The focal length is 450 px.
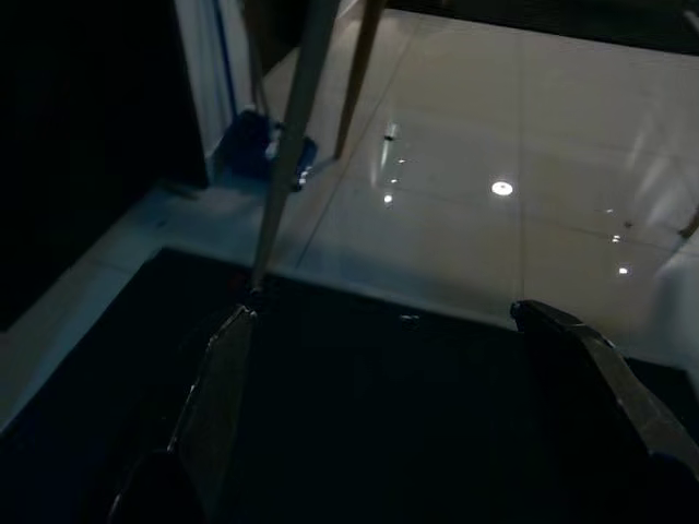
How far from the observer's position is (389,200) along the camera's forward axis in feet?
4.364

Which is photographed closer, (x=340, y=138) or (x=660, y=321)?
(x=660, y=321)

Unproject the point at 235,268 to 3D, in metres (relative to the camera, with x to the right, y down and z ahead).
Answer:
(-0.291, 0.016, 1.096)

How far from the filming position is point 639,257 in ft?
4.045

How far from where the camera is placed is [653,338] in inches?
40.87

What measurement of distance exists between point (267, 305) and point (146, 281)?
11.53 inches

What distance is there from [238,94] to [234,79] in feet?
0.172

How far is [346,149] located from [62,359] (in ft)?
3.316

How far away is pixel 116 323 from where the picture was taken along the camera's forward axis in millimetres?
965

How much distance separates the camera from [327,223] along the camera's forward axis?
1.240 m

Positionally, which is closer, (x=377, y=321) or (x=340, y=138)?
(x=377, y=321)

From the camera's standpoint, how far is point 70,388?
864mm

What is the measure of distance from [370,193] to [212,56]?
56.2cm

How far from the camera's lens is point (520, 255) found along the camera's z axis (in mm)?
1204

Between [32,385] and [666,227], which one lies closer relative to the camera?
[32,385]

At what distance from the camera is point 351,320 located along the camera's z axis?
101.4 cm

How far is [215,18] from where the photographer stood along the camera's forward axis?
3.661ft

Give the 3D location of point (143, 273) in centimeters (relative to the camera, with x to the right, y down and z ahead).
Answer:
(-50.2, 2.8, 106.4)

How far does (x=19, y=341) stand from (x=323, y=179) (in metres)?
0.863

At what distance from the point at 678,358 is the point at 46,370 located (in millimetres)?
1341

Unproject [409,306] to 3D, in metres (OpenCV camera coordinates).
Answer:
(0.127, 0.105, 1.054)
